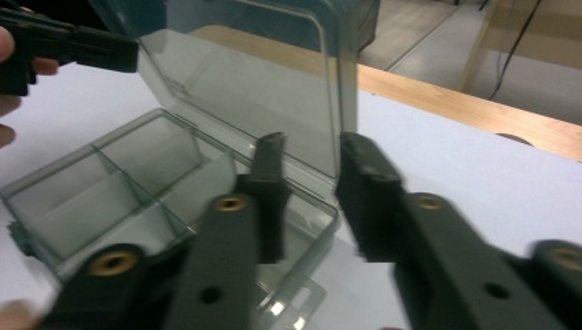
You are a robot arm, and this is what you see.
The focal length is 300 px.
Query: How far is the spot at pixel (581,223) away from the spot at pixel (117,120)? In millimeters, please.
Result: 431 mm
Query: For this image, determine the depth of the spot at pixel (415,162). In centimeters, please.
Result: 27.2 cm
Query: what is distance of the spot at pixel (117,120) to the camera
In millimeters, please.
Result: 330 mm
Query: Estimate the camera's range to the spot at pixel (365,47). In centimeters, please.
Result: 190.2 cm
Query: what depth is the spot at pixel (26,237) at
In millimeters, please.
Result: 180 mm
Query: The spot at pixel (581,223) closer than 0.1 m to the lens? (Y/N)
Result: N
